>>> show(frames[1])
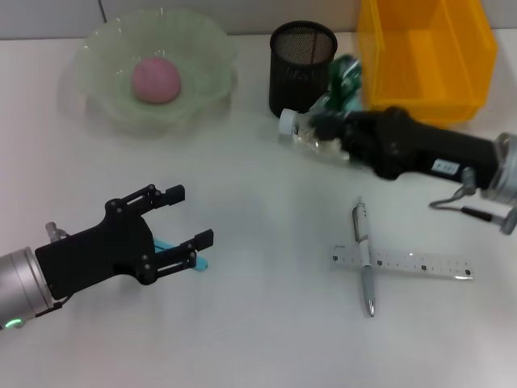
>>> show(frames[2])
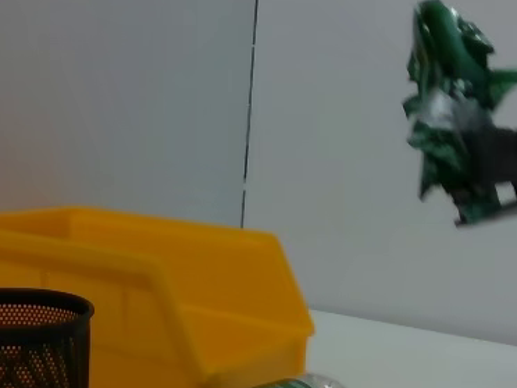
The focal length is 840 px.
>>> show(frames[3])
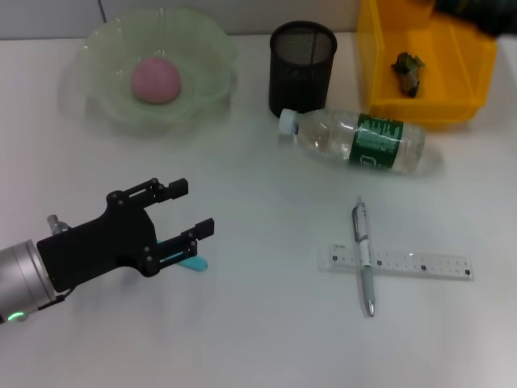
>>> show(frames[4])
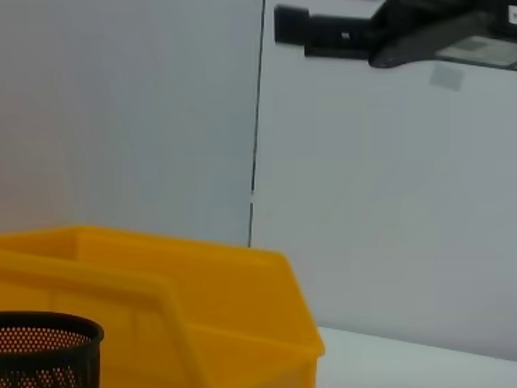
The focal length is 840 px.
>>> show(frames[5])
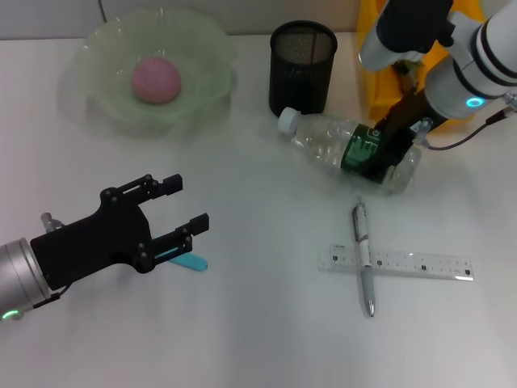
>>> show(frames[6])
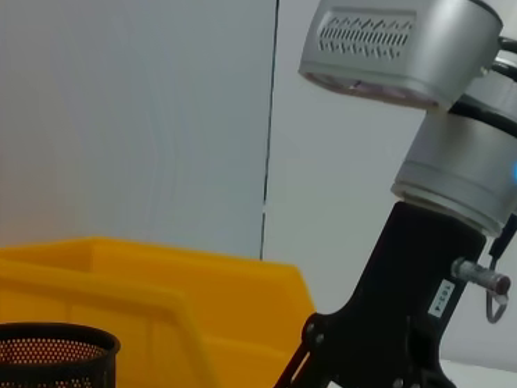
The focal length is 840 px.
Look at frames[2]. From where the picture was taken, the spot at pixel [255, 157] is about 906 millimeters away.
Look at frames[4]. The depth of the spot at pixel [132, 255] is 619 millimeters.
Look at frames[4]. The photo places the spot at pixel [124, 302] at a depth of 471 millimeters.
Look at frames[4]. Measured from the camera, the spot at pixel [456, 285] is 826 millimeters away.
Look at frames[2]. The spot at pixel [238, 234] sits 580 millimeters from the camera.
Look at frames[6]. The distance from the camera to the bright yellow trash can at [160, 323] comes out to 470 millimeters.
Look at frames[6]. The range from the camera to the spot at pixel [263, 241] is 918 millimeters.
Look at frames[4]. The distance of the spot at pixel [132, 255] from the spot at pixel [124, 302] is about 150 millimeters.
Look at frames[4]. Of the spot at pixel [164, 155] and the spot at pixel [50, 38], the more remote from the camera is the spot at pixel [164, 155].
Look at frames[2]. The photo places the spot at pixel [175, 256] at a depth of 601 millimeters.
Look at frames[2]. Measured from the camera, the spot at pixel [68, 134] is 650 millimeters away.
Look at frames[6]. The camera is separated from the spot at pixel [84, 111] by 644 millimeters.
